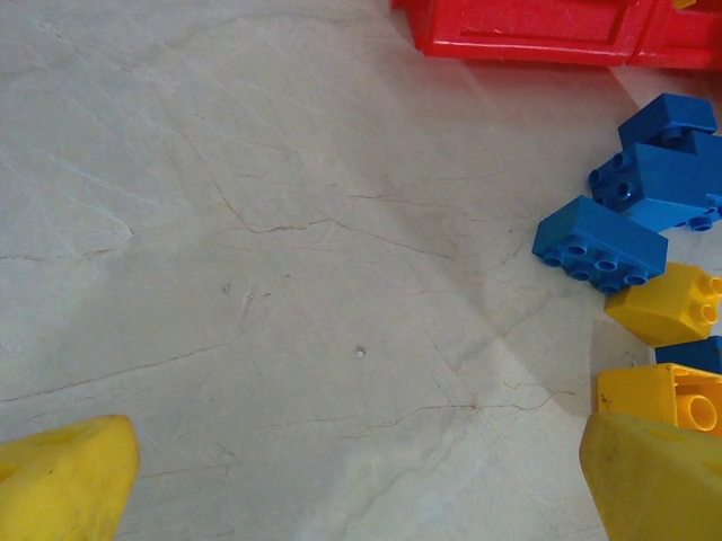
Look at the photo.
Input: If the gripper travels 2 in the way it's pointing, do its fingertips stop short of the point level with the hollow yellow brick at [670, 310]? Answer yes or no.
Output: yes
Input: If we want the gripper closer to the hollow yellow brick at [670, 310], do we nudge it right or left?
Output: right
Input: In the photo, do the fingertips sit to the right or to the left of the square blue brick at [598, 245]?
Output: left
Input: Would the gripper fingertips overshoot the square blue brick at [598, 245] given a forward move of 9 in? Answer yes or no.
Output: yes
